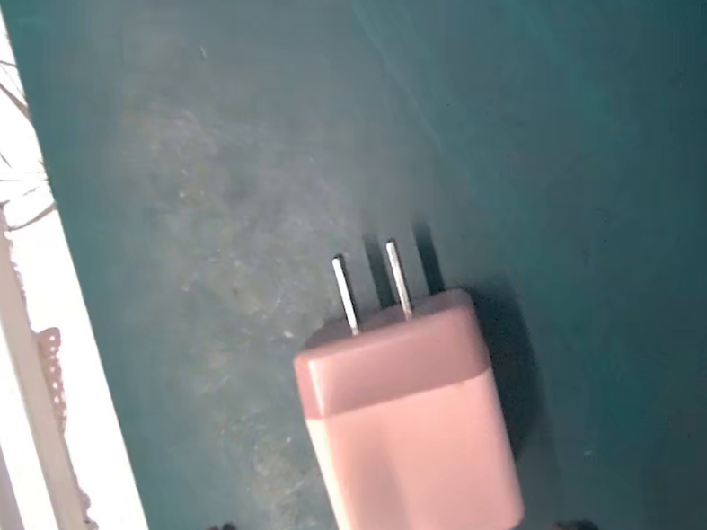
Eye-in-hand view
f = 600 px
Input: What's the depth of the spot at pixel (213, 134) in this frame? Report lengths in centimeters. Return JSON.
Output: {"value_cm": 16.0}
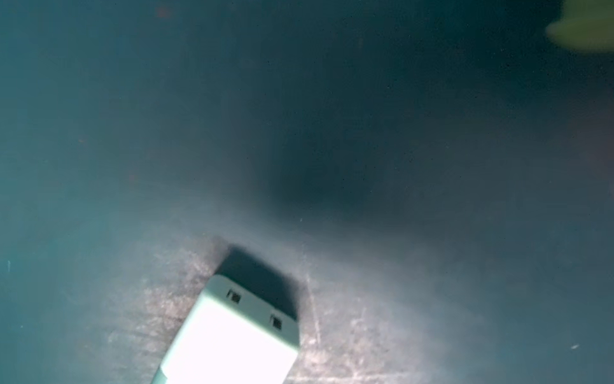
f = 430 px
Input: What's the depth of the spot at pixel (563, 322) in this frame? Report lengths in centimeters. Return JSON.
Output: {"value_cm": 17.3}
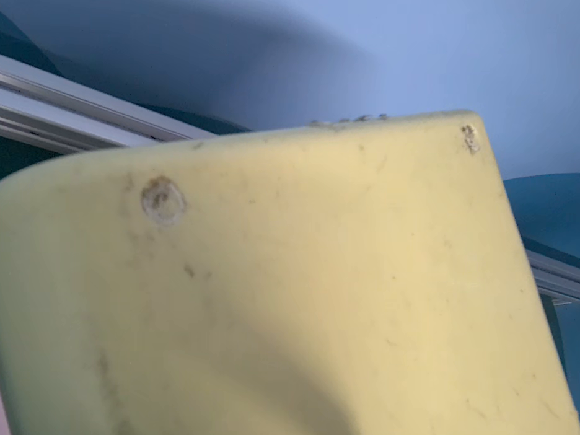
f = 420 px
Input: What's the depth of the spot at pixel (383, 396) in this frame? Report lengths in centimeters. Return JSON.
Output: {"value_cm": 11.3}
